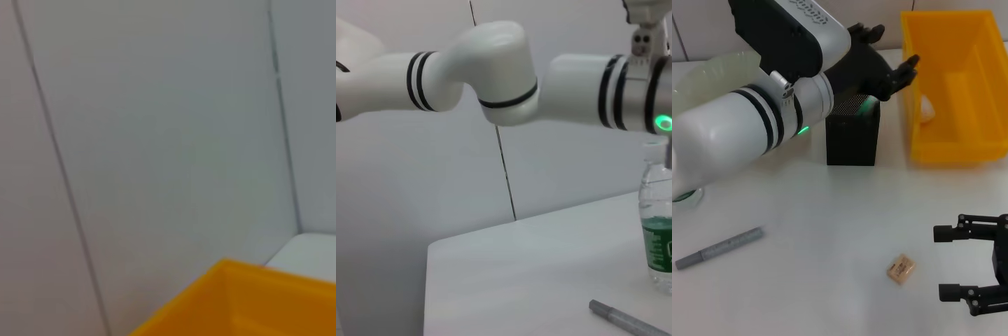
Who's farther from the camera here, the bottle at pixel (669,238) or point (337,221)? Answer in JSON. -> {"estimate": "point (337,221)"}
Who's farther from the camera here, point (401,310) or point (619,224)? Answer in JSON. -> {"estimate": "point (401,310)"}
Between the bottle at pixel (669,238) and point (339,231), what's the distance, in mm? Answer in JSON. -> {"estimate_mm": 642}
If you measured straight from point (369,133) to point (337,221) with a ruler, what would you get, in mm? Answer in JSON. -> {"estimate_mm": 185}
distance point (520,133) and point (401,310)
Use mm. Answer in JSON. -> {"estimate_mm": 446}
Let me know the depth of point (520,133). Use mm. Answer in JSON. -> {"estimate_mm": 902}
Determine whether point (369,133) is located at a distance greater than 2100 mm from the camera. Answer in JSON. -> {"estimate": false}
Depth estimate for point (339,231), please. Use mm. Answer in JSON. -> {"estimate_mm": 859}
